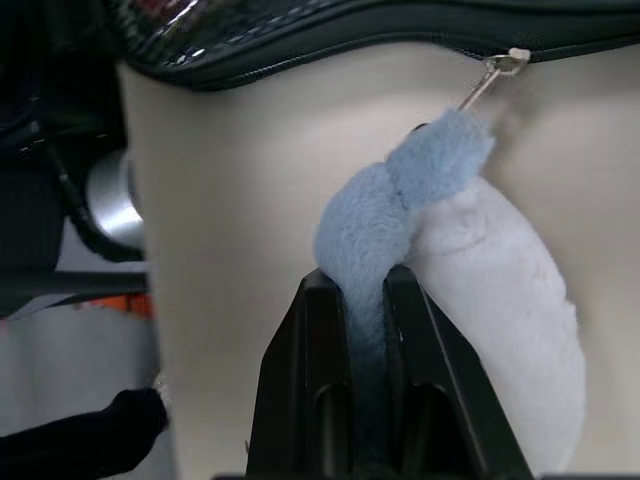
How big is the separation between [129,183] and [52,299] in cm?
18.6

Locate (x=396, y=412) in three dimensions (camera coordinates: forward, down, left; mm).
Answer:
(65, 29, -14)

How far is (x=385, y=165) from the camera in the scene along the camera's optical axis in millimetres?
91

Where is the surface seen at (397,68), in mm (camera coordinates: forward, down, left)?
(131, -57, -28)

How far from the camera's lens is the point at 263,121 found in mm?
149

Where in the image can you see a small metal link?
(490,73)

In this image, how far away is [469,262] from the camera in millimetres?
90

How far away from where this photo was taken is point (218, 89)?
0.504 feet

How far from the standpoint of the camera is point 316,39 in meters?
0.13

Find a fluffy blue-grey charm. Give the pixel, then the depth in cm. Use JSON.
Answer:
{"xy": [366, 226], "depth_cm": 8.3}

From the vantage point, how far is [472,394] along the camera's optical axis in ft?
0.20

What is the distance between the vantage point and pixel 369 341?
0.254 ft

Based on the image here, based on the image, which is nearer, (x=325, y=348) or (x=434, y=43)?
(x=325, y=348)

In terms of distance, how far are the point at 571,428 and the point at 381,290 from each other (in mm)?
60

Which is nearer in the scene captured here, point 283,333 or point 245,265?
point 283,333

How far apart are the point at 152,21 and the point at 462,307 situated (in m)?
0.14

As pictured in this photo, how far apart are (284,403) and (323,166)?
3.89 inches

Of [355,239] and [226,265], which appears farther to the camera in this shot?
[226,265]

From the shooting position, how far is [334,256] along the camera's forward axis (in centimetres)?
8.4
